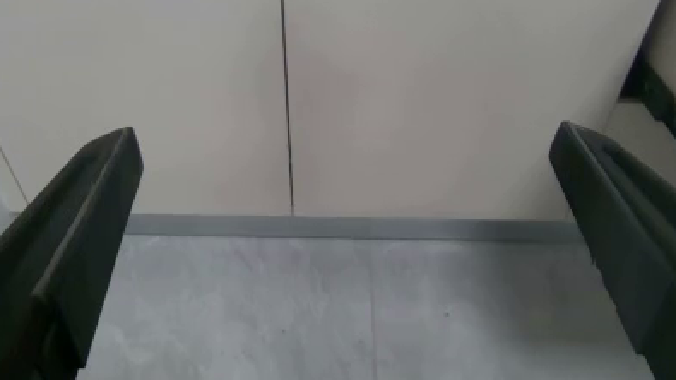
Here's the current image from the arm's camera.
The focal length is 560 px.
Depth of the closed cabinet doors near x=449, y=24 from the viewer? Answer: Around 634 mm.
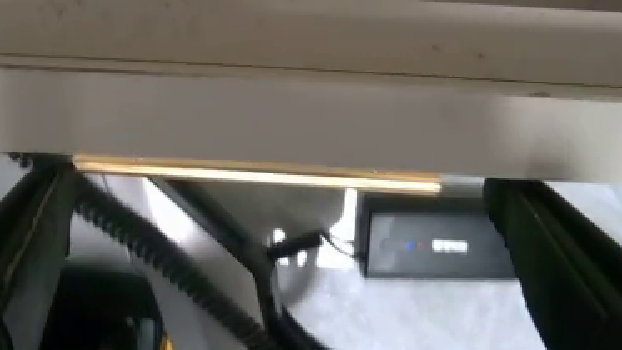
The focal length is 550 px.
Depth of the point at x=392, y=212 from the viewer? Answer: Around 716 mm.
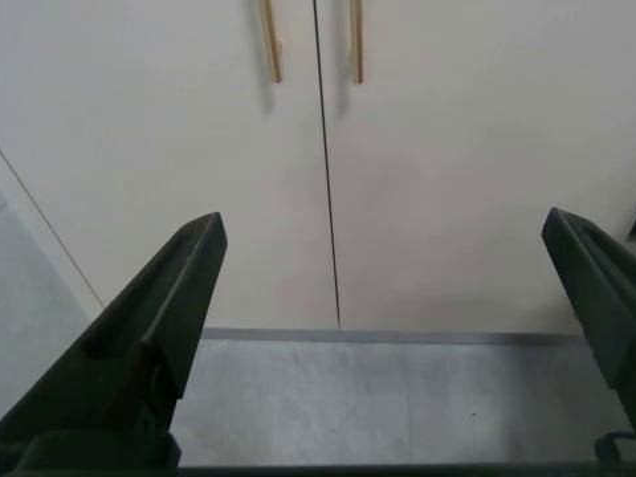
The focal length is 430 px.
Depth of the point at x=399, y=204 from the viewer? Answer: Around 567 mm.
